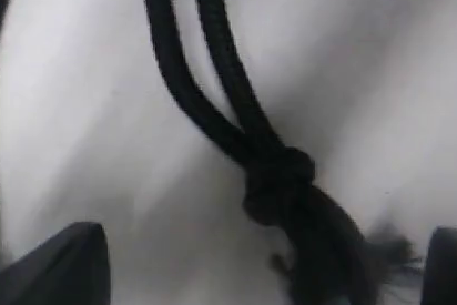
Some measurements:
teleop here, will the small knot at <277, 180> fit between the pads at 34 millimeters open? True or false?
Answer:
true
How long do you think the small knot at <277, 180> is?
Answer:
approximately 23 millimeters
